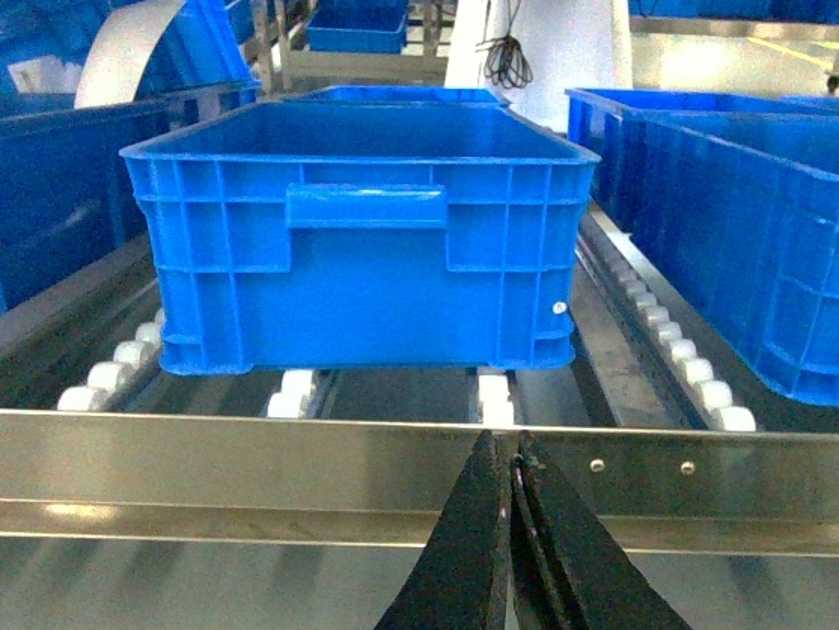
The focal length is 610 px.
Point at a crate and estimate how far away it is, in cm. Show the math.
Location: (327, 234)
Edges: (151, 239), (576, 231)
Size in the image = sqrt((576 - 151)^2 + (239 - 231)^2) = 425 px
Physical size: about 29.3 cm
Distance = focal length * physical size / size in the image = 610 * 29.3 / 425 = 42.1 cm
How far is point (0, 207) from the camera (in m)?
0.502
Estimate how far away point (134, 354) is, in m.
0.497
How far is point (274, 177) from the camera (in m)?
0.393
